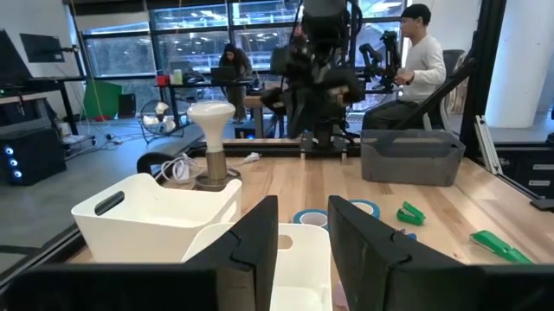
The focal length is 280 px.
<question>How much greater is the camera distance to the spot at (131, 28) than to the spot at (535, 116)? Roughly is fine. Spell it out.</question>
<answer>Seventy-eight centimetres</answer>
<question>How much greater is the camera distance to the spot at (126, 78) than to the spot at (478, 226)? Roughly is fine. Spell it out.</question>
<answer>Three hundred ninety-seven centimetres</answer>
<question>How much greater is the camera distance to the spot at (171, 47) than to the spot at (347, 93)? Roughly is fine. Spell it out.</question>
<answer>Three hundred seventy-six centimetres</answer>
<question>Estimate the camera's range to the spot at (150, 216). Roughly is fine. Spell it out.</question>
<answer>Forty-seven centimetres</answer>
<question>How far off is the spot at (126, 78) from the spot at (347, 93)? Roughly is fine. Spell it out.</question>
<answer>Four hundred eighty-four centimetres</answer>
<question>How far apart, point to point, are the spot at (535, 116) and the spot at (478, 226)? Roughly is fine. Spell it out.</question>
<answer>Four hundred fifteen centimetres</answer>
